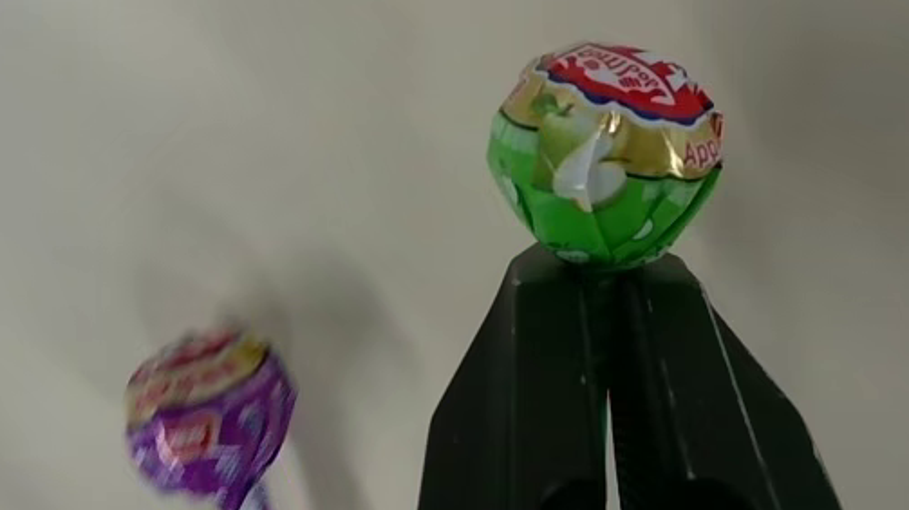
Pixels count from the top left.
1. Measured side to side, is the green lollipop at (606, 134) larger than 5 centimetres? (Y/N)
N
